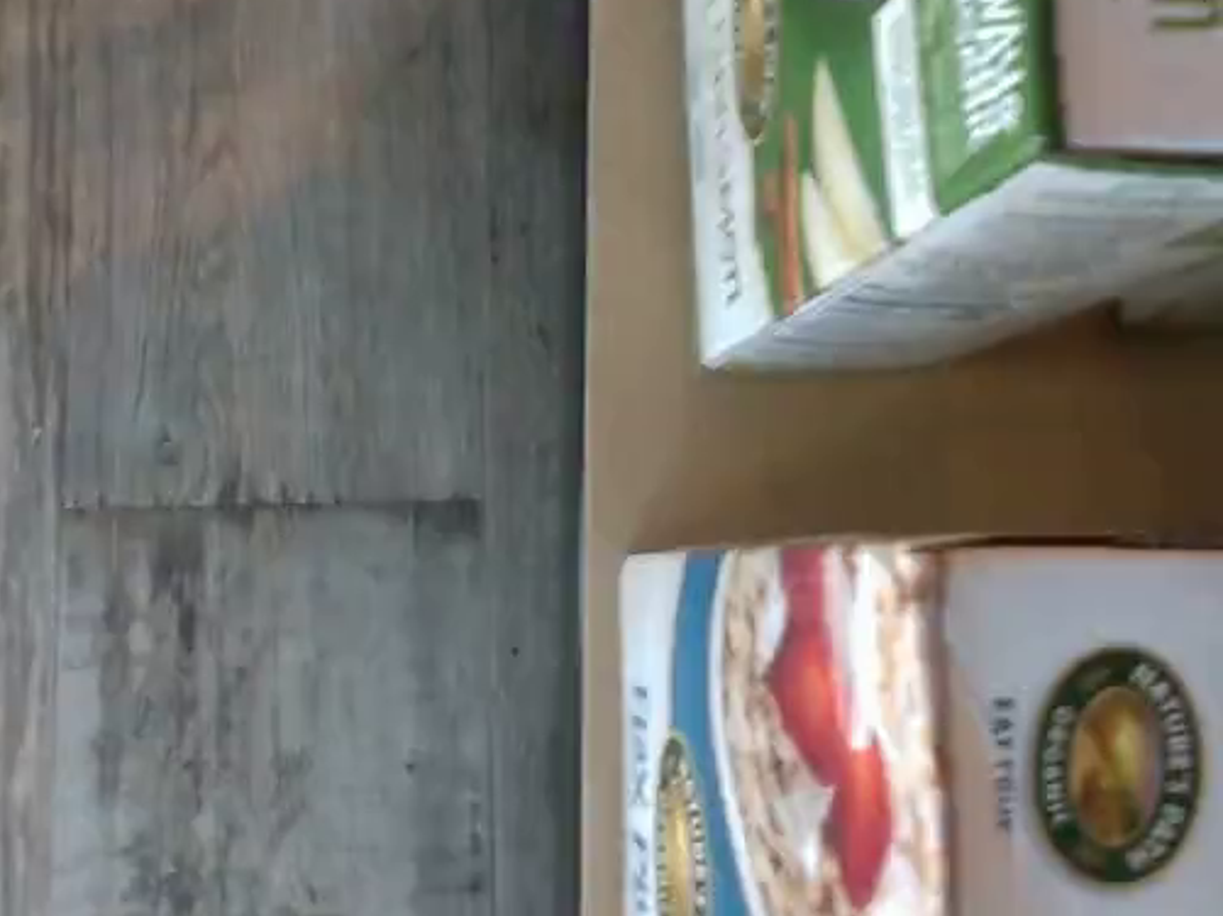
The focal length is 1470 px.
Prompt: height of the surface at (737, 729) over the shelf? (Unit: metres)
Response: 0.123 metres

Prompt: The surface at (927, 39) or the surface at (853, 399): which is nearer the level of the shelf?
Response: the surface at (853, 399)

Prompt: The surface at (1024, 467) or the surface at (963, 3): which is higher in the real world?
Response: the surface at (963, 3)

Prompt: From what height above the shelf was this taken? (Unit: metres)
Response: 0.384 metres

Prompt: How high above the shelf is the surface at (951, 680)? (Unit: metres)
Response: 0.201 metres

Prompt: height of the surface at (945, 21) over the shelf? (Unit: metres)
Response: 0.182 metres

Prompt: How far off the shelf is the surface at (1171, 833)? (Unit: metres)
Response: 0.197 metres

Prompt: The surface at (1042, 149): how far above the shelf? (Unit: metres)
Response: 0.202 metres

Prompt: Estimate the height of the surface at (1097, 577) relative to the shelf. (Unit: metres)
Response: 0.200 metres

